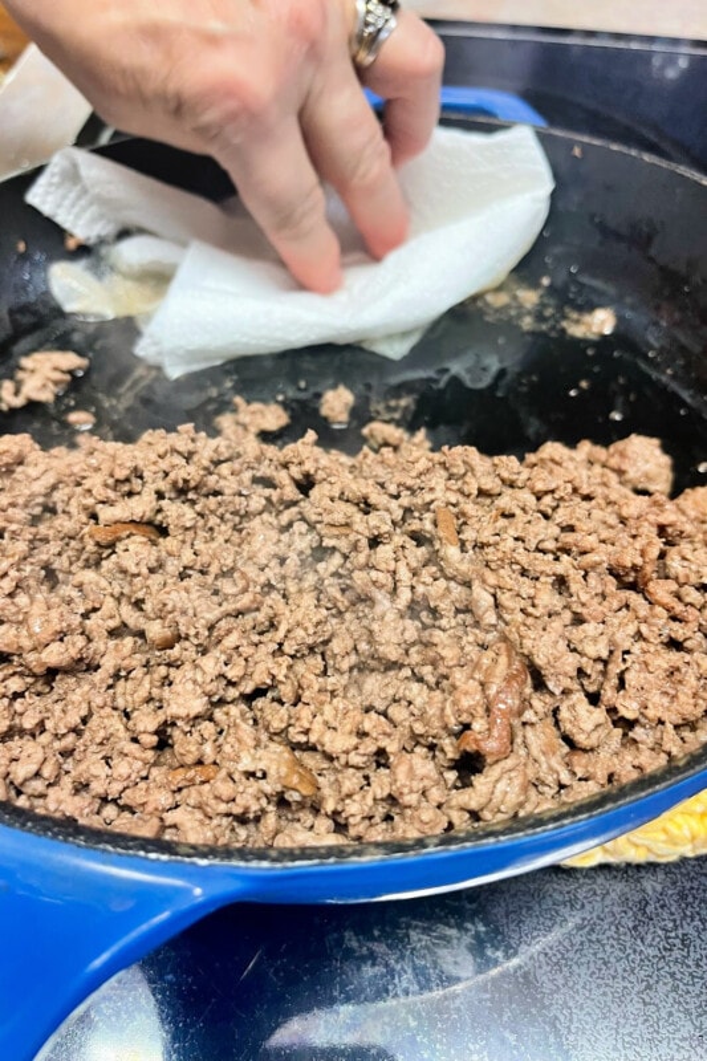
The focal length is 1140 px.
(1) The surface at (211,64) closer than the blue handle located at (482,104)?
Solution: yes
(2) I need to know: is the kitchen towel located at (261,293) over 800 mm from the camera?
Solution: no
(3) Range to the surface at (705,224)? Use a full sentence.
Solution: Along the camera's viewing axis, the surface at (705,224) is 44.2 cm out.
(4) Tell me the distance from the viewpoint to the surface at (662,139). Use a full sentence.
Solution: Relative to the camera, the surface at (662,139) sits at a depth of 52.5 cm.
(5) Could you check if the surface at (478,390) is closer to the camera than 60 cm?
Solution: yes
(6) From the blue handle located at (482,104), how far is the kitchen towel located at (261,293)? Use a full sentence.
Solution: The vector from the blue handle located at (482,104) to the kitchen towel located at (261,293) has a length of 14.1 cm.
